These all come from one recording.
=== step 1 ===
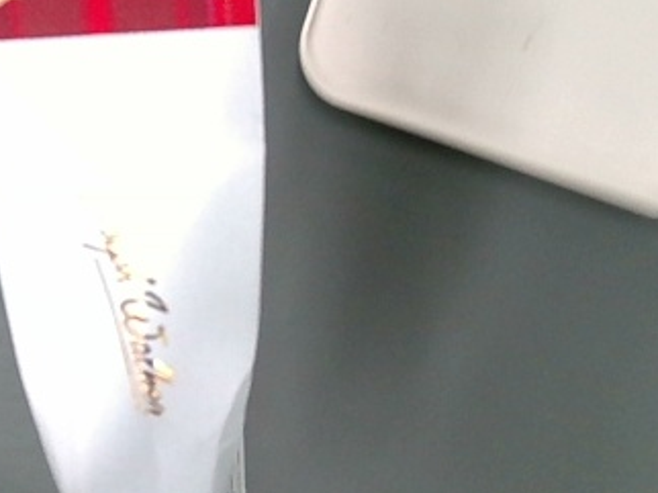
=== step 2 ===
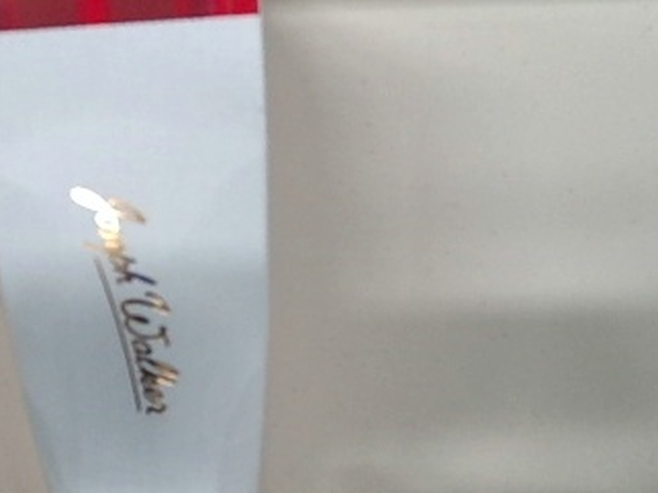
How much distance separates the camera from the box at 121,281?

About 107 mm

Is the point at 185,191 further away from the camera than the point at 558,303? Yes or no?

No

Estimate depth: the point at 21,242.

About 105 mm

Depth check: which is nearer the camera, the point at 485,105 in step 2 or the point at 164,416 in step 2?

The point at 164,416 in step 2

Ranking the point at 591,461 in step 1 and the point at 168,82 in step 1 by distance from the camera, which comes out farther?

The point at 591,461 in step 1

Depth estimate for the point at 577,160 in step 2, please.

About 205 mm

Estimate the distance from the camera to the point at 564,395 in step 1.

About 508 mm

